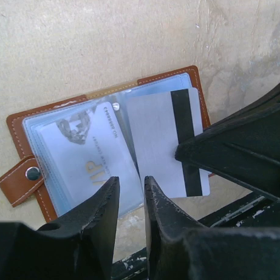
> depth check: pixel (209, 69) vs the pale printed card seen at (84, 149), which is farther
Pixel (209, 69).
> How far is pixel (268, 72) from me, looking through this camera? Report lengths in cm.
~24.7 cm.
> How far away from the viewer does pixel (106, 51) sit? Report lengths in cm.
~18.5 cm.
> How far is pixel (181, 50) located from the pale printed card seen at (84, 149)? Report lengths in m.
~0.120 m.
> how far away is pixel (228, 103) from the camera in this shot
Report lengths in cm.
~23.1 cm.
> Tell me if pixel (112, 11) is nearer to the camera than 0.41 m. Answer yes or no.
Yes.
